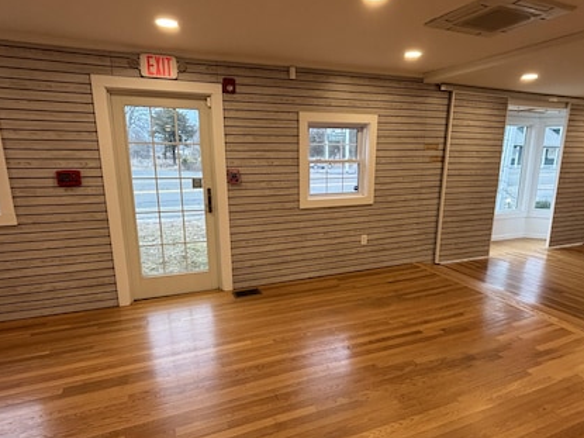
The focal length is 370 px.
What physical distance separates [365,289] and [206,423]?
2.45 m

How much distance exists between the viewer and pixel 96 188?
11.5 ft

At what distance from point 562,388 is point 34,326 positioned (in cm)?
415

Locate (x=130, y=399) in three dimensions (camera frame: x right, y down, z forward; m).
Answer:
(-0.99, 1.12, 2.26)

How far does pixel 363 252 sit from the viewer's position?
4702mm

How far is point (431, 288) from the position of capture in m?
4.07

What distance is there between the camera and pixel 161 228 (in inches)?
152

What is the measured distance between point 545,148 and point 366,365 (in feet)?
19.9

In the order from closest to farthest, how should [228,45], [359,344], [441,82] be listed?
[359,344] → [228,45] → [441,82]

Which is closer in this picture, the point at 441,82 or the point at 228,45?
the point at 228,45

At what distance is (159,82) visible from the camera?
3540mm

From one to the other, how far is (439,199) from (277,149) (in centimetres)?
240

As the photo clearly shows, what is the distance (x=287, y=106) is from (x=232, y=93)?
0.59 meters

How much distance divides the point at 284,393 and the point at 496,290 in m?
2.91

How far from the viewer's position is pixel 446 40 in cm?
308

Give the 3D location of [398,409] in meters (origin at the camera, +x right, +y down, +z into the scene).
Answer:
(0.64, 1.14, 2.09)

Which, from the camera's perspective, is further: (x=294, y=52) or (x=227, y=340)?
(x=294, y=52)

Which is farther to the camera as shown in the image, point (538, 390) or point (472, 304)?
point (472, 304)

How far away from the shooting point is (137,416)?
2.11 meters

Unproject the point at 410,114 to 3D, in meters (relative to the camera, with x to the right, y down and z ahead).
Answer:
(1.49, -1.28, 4.58)

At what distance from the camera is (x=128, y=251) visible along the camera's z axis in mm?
3757

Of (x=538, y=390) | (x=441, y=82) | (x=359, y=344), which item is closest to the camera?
(x=538, y=390)

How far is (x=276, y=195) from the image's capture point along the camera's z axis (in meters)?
4.12
